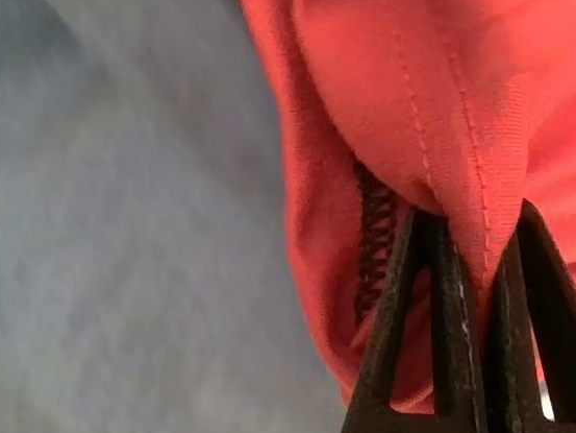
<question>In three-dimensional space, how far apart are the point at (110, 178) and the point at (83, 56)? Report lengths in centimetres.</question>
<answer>3.0 cm</answer>
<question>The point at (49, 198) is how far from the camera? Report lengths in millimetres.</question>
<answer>186 mm</answer>
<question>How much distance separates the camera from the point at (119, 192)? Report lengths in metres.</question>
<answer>0.185 m</answer>
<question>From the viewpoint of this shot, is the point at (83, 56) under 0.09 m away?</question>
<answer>no</answer>
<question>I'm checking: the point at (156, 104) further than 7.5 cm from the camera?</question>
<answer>yes</answer>
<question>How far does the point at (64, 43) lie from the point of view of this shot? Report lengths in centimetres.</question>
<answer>17.6 cm</answer>
